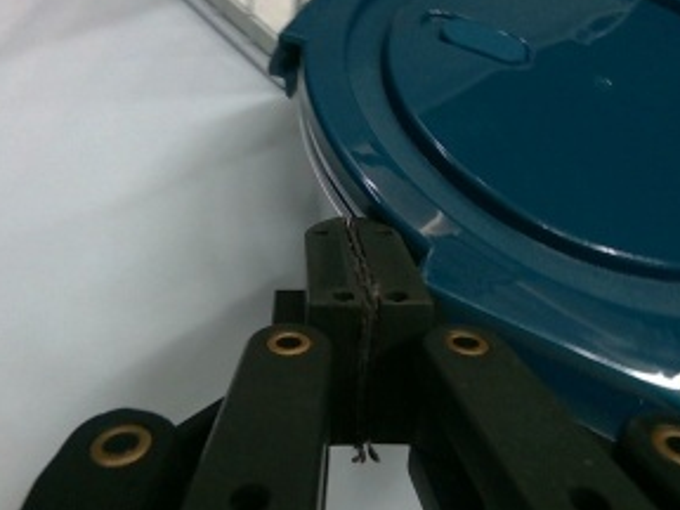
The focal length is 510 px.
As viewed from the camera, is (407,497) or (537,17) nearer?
(407,497)

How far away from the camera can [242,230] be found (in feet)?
0.553

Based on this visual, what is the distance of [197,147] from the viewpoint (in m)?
0.184

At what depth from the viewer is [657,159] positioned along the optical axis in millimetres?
121

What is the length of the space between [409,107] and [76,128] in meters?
0.127

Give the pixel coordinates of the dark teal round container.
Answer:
(582, 161)

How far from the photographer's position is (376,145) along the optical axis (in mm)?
113

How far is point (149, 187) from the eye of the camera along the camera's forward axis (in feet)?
0.562

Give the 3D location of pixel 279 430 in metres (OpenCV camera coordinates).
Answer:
(-0.007, 0.020, 0.057)

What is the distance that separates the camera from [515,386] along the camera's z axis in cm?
6.6

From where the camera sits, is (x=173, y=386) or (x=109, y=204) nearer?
(x=173, y=386)

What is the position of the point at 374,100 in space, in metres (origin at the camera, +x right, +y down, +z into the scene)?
(0.008, -0.038, 0.126)

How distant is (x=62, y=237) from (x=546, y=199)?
0.455 ft

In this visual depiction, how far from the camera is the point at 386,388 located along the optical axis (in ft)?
0.270

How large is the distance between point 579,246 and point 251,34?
0.558ft

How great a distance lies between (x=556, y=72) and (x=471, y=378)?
0.108 meters

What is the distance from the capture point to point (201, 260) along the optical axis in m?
0.160
